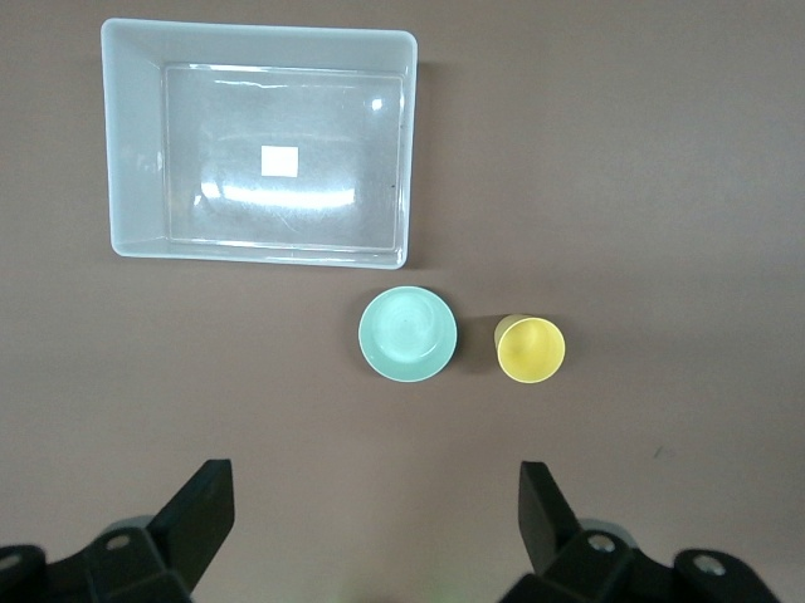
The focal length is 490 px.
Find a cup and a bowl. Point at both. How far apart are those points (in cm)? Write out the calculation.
Cup: pixel (532, 349), depth: about 58.6 cm
Bowl: pixel (409, 333), depth: about 63.8 cm
Difference in the image plane: about 14.9 cm
Depth difference = 63.8 - 58.6 = 5.2 cm
Straight-line distance = sqrt(difference in the image plane^2 + depth difference^2) = sqrt(14.9^2 + 5.2^2) = 15.8 cm
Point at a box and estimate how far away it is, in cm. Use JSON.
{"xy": [132, 151], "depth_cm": 54.7}
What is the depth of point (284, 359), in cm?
64.6
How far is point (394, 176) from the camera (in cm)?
60.7
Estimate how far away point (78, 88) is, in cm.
59.2
